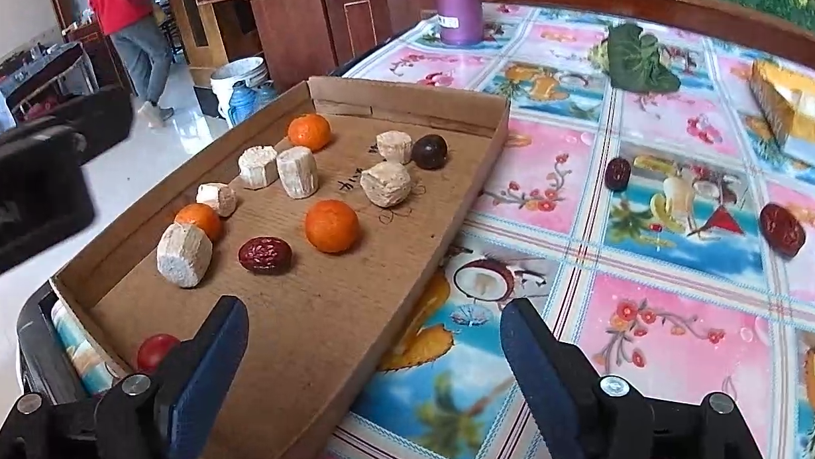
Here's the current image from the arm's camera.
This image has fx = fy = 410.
Input: After exchanging the two side halves of this picture, would the left half contain the wrinkled red date @ (x=263, y=254)?
Output: No.
Input: Suppose the planner mirrors the frame horizontally. Which side, right or left, holds the wrinkled red date @ (x=263, y=254)?
Output: Right.
